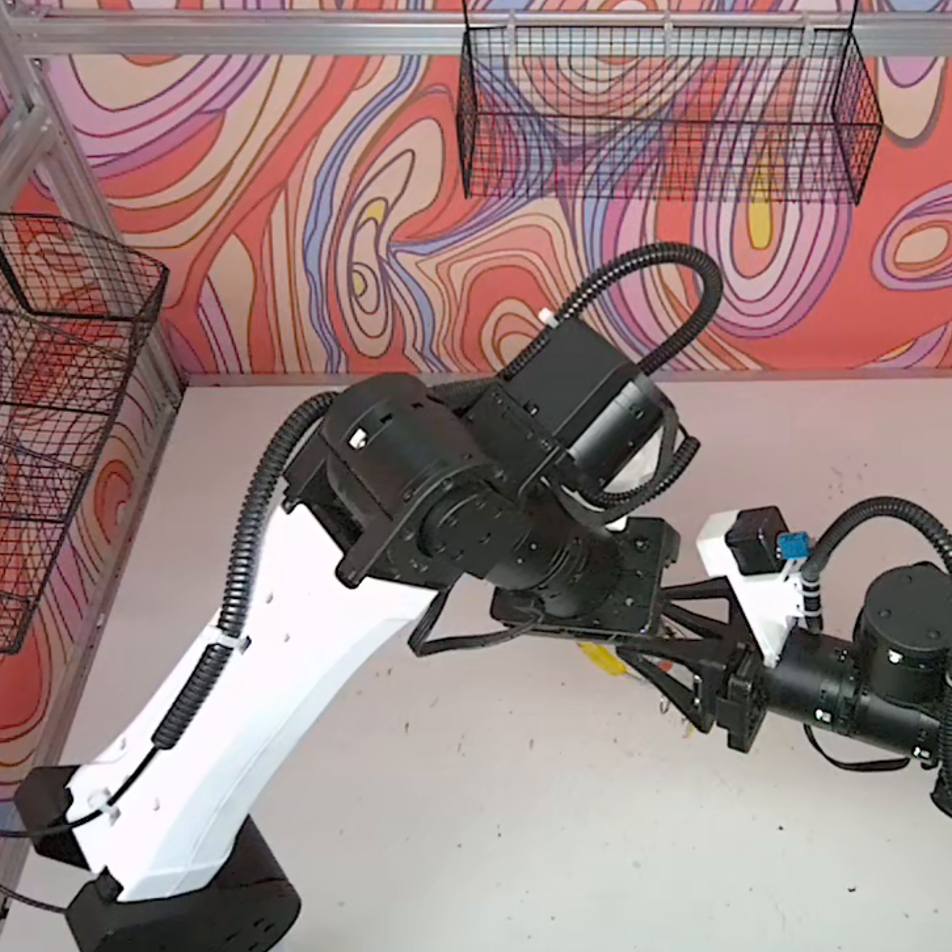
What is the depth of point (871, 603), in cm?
52.1
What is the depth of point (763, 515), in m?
0.554
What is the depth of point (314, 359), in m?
1.259
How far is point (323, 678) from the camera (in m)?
0.410
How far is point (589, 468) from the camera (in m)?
0.446
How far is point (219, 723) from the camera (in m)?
0.390
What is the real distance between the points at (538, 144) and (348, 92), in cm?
20.4
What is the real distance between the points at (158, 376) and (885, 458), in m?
0.923
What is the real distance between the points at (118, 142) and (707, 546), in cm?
82.5
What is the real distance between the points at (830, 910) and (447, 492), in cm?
63.8
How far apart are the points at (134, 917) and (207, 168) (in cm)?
86.6
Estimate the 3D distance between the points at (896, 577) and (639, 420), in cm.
18.6
